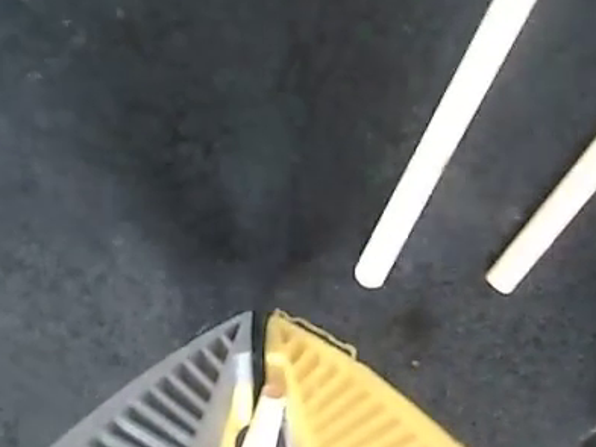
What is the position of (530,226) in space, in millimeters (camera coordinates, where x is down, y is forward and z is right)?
(1, 134, 45)

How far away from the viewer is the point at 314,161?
0.13 meters

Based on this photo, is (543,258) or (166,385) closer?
(166,385)

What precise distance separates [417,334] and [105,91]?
0.257 feet

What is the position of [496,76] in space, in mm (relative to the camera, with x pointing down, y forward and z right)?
(-26, 121, 35)

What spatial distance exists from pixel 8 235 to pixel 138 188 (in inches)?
1.04

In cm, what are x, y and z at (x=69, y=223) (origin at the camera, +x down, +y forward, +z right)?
(0.0, 12.8, -4.2)

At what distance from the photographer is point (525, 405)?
0.15m

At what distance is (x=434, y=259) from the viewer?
137 millimetres

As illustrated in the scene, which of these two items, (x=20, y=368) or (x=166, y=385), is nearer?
(x=166, y=385)

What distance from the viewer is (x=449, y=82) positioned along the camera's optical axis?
0.12 meters

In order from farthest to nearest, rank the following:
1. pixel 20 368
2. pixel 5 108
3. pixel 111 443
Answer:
pixel 20 368
pixel 5 108
pixel 111 443

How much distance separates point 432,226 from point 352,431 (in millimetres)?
48

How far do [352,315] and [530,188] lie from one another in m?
0.04

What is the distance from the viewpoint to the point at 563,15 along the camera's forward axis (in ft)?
0.38

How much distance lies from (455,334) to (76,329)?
0.256 feet

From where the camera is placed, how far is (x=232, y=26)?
11.4 centimetres

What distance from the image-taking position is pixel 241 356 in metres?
0.12

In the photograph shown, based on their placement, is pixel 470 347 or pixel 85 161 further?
pixel 470 347

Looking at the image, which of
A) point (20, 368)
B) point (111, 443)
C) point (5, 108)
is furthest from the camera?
point (20, 368)

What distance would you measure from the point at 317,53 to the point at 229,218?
0.114ft

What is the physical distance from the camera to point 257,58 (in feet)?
0.38

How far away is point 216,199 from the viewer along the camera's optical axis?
0.13 metres
